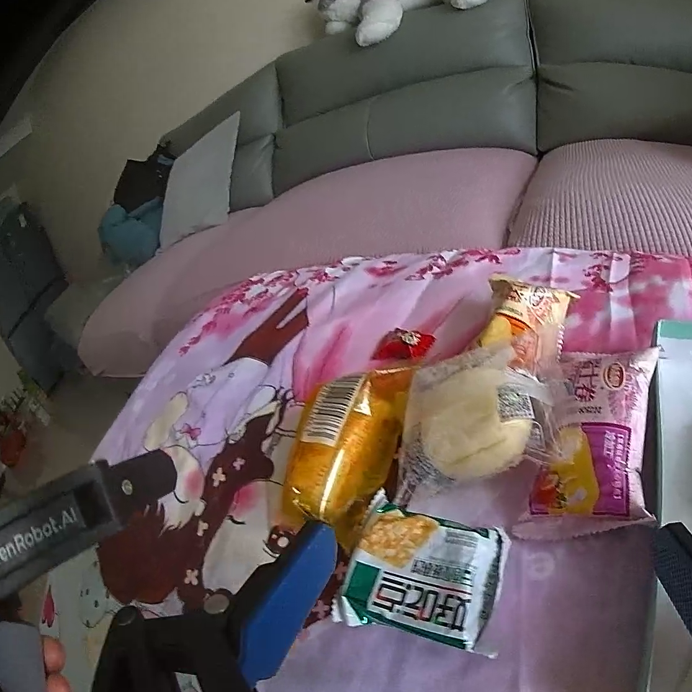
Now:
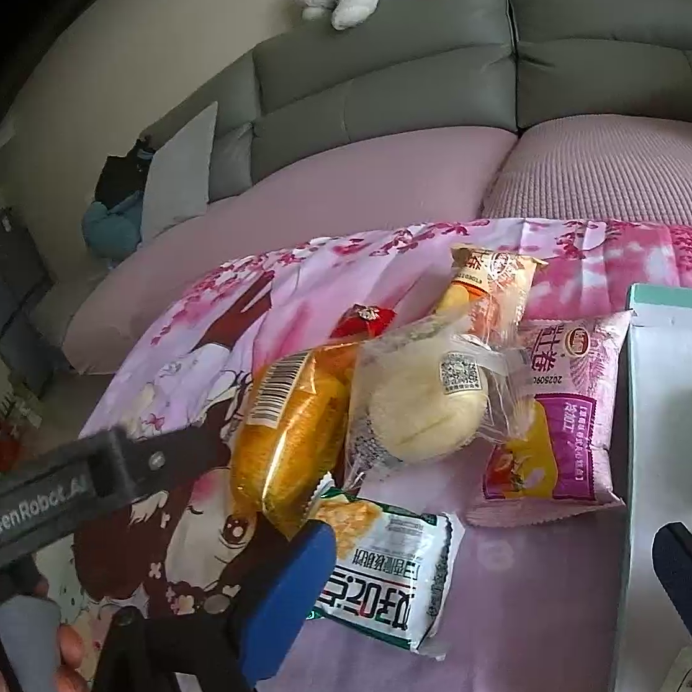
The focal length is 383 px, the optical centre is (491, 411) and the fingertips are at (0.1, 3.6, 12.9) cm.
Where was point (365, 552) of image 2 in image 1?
[422, 562]
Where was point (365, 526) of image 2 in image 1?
[423, 538]
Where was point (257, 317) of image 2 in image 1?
[294, 334]
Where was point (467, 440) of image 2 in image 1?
[516, 462]
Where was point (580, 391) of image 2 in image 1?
[618, 420]
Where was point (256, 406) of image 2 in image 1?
[311, 424]
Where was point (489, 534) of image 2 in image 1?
[532, 546]
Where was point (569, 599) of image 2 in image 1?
[604, 604]
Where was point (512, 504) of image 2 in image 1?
[554, 519]
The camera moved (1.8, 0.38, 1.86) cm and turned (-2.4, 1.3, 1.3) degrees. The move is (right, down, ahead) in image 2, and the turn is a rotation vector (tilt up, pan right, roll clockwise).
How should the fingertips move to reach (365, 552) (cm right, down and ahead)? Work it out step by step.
Same point in image 1: (422, 562)
Lens distortion: too large to triangulate
Depth by eye ~ 13.5 cm
Right of the camera ~ -4.9 cm
Down from the camera ~ 5.5 cm
Offset = (right, down, depth) - fingertips = (-4.9, 5.5, 13.5) - (0.1, 3.6, 12.9) = (-5.0, 1.9, 0.6) cm
Between the fingers? no
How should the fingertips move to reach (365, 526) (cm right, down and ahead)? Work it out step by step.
Same point in image 1: (423, 538)
Lens distortion: too large to triangulate
Depth by eye ~ 14.1 cm
Right of the camera ~ -5.0 cm
Down from the camera ~ 4.6 cm
Offset = (right, down, depth) - fingertips = (-5.0, 4.6, 14.1) - (0.1, 3.6, 12.9) = (-5.1, 1.0, 1.2) cm
Between the fingers? no
